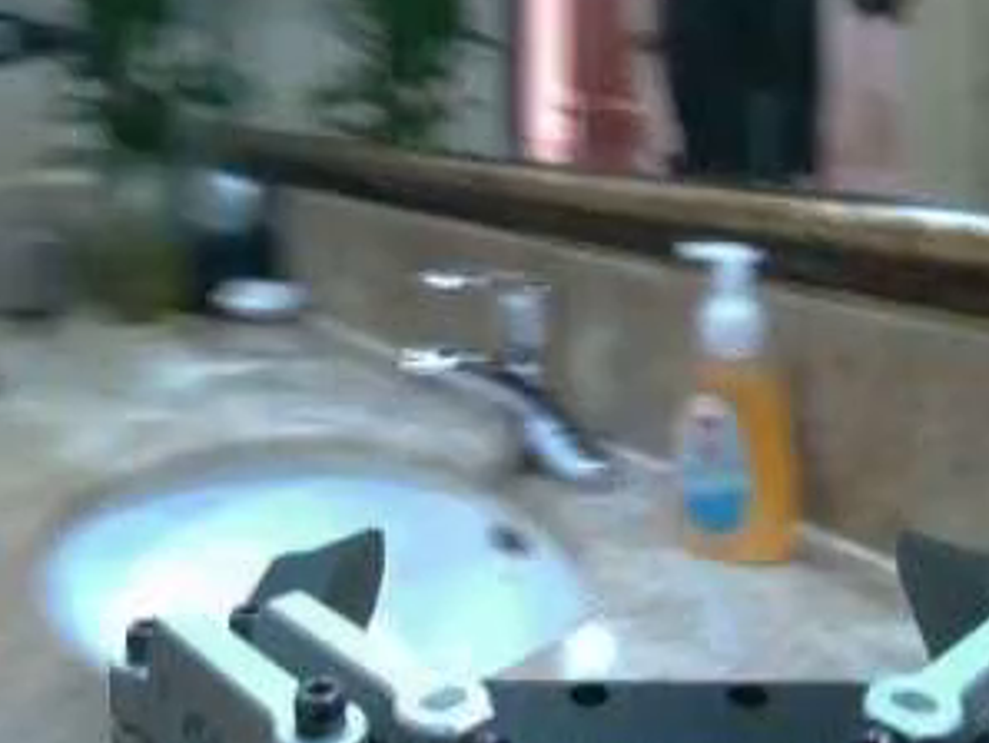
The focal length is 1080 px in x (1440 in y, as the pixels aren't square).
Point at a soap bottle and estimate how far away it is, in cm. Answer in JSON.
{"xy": [735, 462], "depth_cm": 72.2}
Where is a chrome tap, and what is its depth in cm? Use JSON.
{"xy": [552, 429], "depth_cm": 87.2}
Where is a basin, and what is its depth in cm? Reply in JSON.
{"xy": [486, 588], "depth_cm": 72.3}
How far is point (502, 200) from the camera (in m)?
1.103
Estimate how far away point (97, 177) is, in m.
1.405
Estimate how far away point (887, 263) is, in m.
0.730
